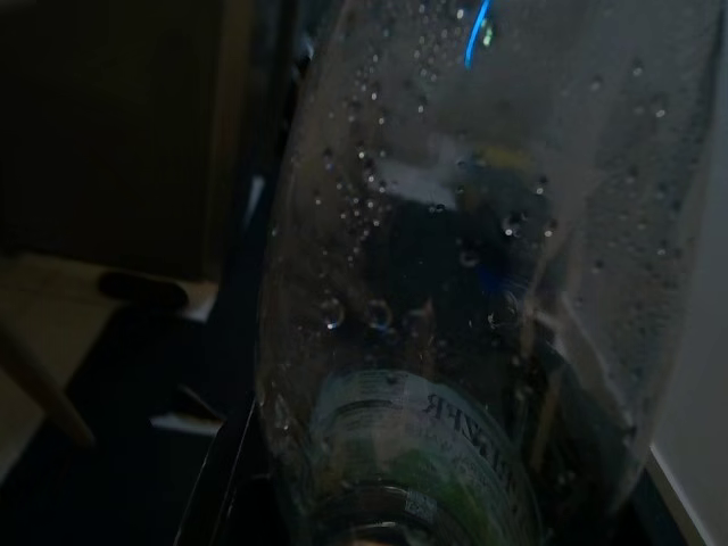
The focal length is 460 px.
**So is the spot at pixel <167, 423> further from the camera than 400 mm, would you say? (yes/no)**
yes

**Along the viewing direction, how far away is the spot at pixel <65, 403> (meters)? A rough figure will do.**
0.79 m

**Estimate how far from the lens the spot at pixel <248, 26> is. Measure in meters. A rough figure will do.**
0.92 m

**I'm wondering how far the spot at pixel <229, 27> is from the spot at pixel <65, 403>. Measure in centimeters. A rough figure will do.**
75 cm

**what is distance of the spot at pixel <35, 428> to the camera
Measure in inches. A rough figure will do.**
33 in

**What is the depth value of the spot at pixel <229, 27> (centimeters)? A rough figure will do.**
89 cm

